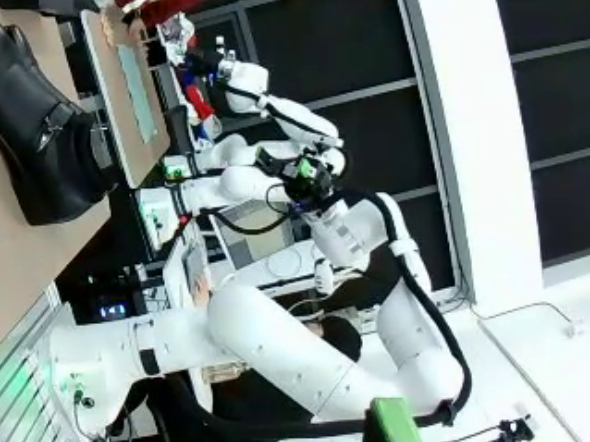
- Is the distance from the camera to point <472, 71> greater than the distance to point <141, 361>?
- Yes
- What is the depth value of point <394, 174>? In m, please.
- Around 4.80 m
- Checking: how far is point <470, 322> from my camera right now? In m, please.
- Around 4.49 m
